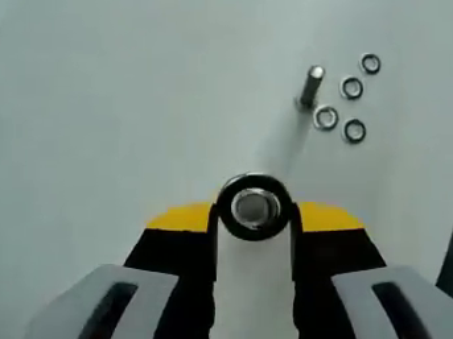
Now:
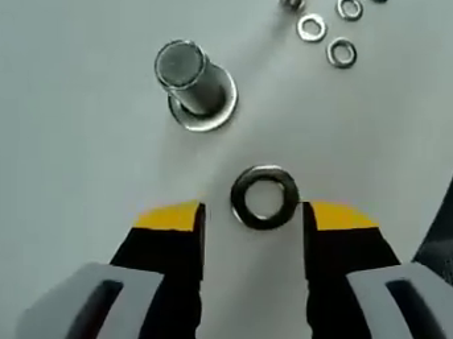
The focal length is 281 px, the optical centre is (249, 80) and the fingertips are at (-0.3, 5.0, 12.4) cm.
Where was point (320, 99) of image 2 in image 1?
[344, 172]
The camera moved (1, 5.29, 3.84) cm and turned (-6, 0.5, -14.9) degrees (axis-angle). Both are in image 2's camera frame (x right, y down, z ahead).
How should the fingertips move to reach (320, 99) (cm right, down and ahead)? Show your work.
Same point in image 1: (344, 172)
Lens distortion: too large to triangulate
Depth by eye ≈ 15.9 cm
Right of the camera = (x - centre x) · depth / focal length = (320 - 249) · 15.9 / 281 = 4.0 cm
Down from the camera = (y - centre y) · depth / focal length = (99 - 80) · 15.9 / 281 = 1.1 cm
Offset = (right, down, depth) - fingertips = (4.0, 1.1, 15.9) - (-0.3, 5.0, 12.4) = (4.3, -3.9, 3.5) cm
Between the fingers? no
